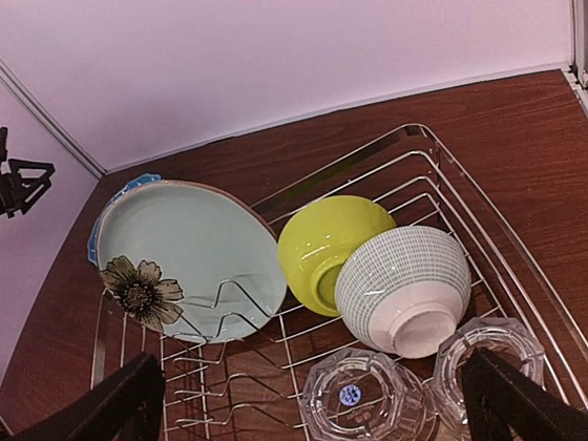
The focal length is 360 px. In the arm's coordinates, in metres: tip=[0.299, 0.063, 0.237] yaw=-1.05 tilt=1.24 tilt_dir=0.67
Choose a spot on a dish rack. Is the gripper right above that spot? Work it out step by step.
Dish rack: pixel (232, 389)
Going straight down, the gripper lands at: (401, 419)
Gap right in the picture ≈ -0.200 m
Gap up in the picture ≈ 0.063 m
Picture right, in the arm's axes = (cos(yaw), sin(yaw)) = (cos(-1.05), sin(-1.05)) = (0.498, -0.867)
Picture up, in the arm's axes = (-sin(yaw), cos(yaw)) = (0.867, 0.498)
Move = gap right × picture right + gap up × picture up = -0.200 × (0.498, -0.867) + 0.063 × (0.867, 0.498) = (-0.045, 0.205) m
New position = tip + move = (0.299, 0.063) + (-0.045, 0.205) = (0.254, 0.268) m
Length of the move = √((-0.045)² + 0.205²) = 0.210 m
Lined up (within 0.02 m)? 0.210 ≥ 0.02, so no
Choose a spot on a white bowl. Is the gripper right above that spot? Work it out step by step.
White bowl: pixel (404, 284)
Going straight down, the gripper lands at: (401, 419)
Gap right in the picture ≈ 0.014 m
Gap up in the picture ≈ 0.089 m
Picture right, in the arm's axes = (cos(yaw), sin(yaw)) = (cos(-1.05), sin(-1.05)) = (0.498, -0.867)
Picture up, in the arm's axes = (-sin(yaw), cos(yaw)) = (0.867, 0.498)
Move = gap right × picture right + gap up × picture up = 0.014 × (0.498, -0.867) + 0.089 × (0.867, 0.498) = (0.084, 0.032) m
New position = tip + move = (0.299, 0.063) + (0.084, 0.032) = (0.383, 0.095) m
Length of the move = √(0.084² + 0.032²) = 0.090 m
Lined up (within 0.02 m)? 0.090 ≥ 0.02, so no
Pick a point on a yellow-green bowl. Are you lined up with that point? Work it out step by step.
Yellow-green bowl: pixel (322, 233)
Going straight down, the gripper lands at: (401, 419)
Gap right in the picture ≈ -0.041 m
Gap up in the picture ≈ 0.147 m
Picture right, in the arm's axes = (cos(yaw), sin(yaw)) = (cos(-1.05), sin(-1.05)) = (0.498, -0.867)
Picture up, in the arm's axes = (-sin(yaw), cos(yaw)) = (0.867, 0.498)
Move = gap right × picture right + gap up × picture up = -0.041 × (0.498, -0.867) + 0.147 × (0.867, 0.498) = (0.107, 0.109) m
New position = tip + move = (0.299, 0.063) + (0.107, 0.109) = (0.406, 0.172) m
Length of the move = √(0.107² + 0.109²) = 0.153 m
Lined up (within 0.02 m)? 0.153 ≥ 0.02, so no
